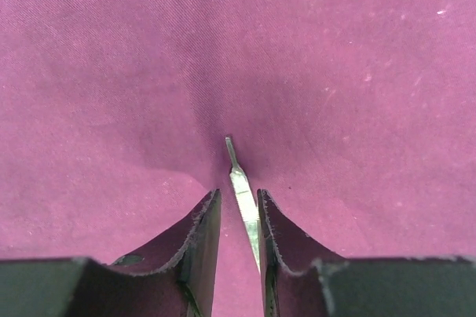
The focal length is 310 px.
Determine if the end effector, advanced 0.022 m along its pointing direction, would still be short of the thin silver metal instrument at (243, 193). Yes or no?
no

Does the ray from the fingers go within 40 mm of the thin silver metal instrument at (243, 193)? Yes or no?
yes

